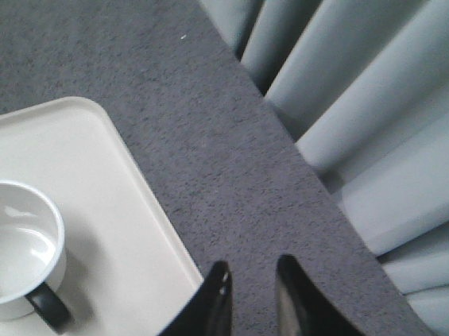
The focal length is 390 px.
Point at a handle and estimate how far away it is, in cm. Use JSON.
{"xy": [43, 298], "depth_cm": 28.2}
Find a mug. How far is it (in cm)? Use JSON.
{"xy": [32, 252], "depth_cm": 35.6}
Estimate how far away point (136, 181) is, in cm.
41.8
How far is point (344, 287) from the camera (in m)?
0.453
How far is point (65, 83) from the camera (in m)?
0.448
